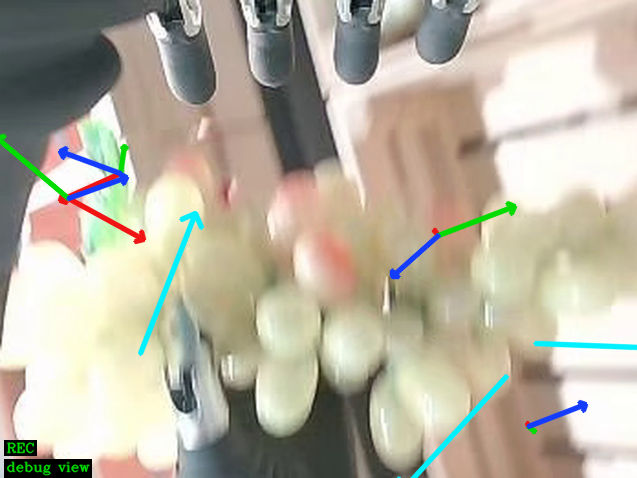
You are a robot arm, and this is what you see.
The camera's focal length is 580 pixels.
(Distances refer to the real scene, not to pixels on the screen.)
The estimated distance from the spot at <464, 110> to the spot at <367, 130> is 13 centimetres.
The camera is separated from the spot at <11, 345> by 21 centimetres.
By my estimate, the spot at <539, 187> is 51 centimetres from the camera.
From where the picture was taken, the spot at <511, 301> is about 18 centimetres away.
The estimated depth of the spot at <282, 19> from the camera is 16 centimetres.
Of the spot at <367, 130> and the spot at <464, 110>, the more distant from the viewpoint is the spot at <464, 110>.
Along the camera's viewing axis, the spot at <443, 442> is 48 centimetres out.
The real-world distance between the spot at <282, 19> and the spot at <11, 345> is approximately 15 centimetres.
